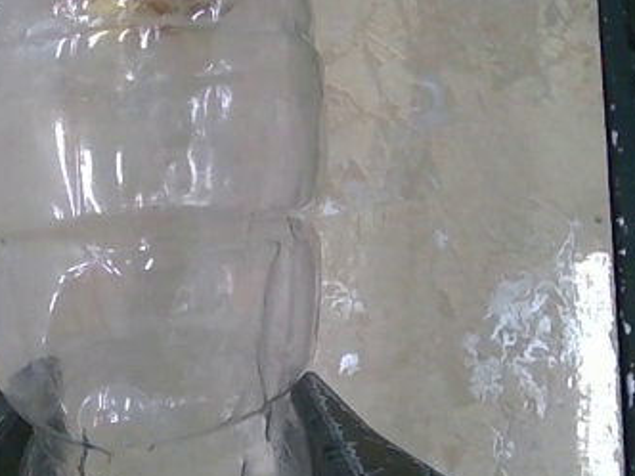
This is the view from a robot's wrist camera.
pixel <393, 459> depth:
0.099 m
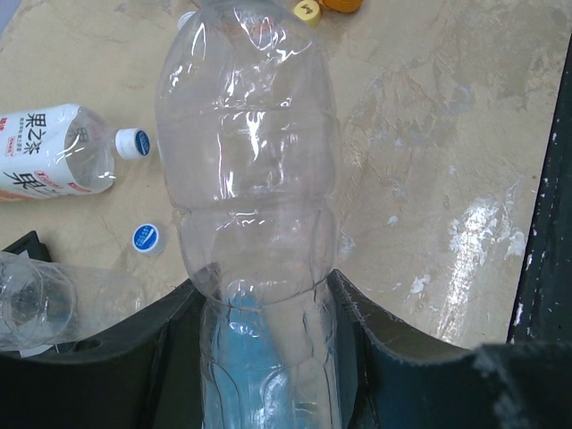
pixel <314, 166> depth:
0.091 m
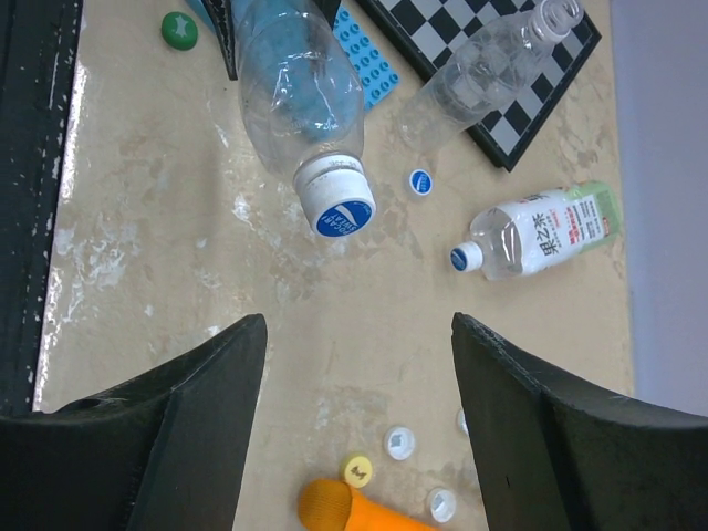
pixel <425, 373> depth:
0.462 m
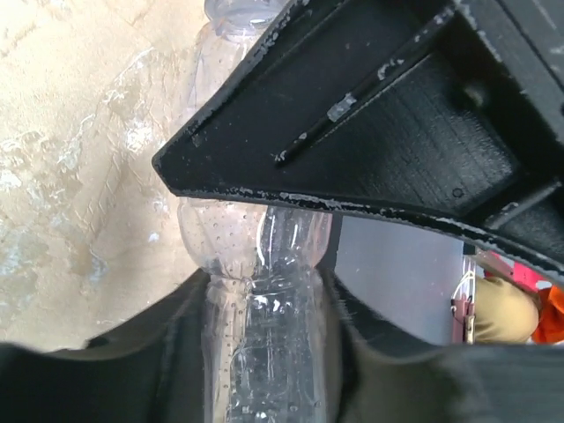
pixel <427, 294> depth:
0.583 m
